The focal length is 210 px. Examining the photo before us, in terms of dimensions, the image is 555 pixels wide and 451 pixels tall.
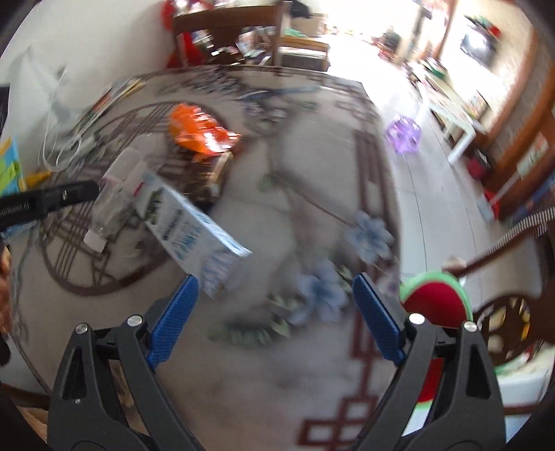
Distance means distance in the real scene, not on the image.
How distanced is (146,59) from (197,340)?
110.3 cm

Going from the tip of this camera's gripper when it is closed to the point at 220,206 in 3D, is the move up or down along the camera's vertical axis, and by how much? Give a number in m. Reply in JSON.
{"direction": "up", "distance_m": 0.050}

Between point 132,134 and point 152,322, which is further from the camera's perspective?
point 132,134

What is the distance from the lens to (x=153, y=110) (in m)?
0.379

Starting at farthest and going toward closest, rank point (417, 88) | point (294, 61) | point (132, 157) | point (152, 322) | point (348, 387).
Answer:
point (417, 88) > point (294, 61) > point (132, 157) > point (348, 387) > point (152, 322)

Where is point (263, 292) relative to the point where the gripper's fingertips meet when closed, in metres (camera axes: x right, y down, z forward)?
(-0.013, 0.039, 0.076)

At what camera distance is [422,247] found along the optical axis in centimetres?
105.2

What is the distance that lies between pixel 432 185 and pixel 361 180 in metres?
1.510

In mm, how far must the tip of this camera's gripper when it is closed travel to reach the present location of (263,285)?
87

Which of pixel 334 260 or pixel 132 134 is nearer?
pixel 334 260

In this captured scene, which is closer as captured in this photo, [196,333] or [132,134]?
[196,333]

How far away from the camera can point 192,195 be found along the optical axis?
0.755ft

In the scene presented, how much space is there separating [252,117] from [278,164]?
0.425 feet

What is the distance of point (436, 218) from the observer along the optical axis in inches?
45.65

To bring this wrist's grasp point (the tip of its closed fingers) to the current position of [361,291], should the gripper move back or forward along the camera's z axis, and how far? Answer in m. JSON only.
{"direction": "back", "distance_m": 0.030}

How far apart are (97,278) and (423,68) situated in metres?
3.894

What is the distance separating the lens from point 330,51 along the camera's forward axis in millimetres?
1377

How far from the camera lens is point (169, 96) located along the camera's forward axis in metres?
0.411

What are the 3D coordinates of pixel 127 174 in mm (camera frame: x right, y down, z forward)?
(-185, -54, 217)

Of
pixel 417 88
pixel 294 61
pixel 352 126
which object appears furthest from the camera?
pixel 417 88

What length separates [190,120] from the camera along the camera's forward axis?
243 mm

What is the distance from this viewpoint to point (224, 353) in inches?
6.74

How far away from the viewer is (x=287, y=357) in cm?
17.2

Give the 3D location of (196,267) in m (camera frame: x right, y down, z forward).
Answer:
(-0.070, 0.044, 0.178)

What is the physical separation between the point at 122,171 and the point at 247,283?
20.7 centimetres

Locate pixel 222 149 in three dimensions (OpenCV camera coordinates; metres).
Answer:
(-0.070, -0.089, 0.263)

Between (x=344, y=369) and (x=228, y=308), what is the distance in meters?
0.133
